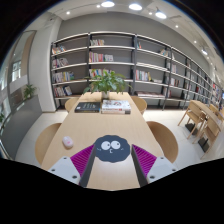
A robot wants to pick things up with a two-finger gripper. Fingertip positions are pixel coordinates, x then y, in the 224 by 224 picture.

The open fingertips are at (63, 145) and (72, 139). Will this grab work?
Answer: Yes

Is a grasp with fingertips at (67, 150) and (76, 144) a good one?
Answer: No

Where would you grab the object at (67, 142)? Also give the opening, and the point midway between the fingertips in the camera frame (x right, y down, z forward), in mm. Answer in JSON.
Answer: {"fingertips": [[63, 145], [73, 139]], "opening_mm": 78, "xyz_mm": [-271, 193, 466]}

